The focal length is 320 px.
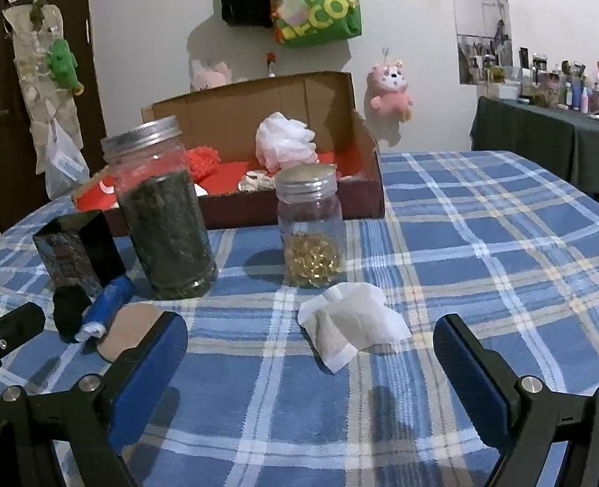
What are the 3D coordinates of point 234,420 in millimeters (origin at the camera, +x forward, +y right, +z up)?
(133, -32, -85)

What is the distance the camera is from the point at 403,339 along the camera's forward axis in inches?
6.52

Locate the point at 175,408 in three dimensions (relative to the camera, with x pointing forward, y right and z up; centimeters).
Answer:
(14.0, -6.5, -8.7)

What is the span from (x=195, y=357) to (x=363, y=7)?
138.0 cm

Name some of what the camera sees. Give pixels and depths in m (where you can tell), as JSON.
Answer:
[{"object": "pom-pom", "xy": [72, 314], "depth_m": 0.178}, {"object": "crumpled white tissue", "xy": [352, 319], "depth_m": 0.165}, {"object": "dark side table", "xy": [583, 142]}]

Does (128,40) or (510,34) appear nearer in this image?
(510,34)

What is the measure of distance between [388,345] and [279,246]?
0.456 feet

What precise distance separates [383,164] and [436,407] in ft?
1.267

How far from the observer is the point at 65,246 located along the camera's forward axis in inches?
8.28

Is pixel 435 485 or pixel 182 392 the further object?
pixel 182 392

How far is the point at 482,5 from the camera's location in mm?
921

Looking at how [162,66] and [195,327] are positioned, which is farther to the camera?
[162,66]

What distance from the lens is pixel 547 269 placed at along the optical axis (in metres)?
0.184

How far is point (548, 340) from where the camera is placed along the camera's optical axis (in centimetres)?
13.4

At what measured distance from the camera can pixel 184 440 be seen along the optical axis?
0.123m

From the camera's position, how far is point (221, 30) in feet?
3.681

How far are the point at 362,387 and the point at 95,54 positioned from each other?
1.839 meters

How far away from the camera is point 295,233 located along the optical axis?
0.206m
